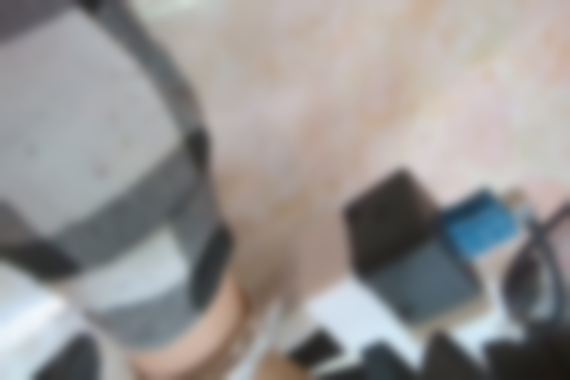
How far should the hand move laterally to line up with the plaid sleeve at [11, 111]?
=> 50 mm to the left
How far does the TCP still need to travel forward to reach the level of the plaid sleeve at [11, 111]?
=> approximately 6 mm
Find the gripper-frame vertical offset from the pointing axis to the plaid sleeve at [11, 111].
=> 59 mm up
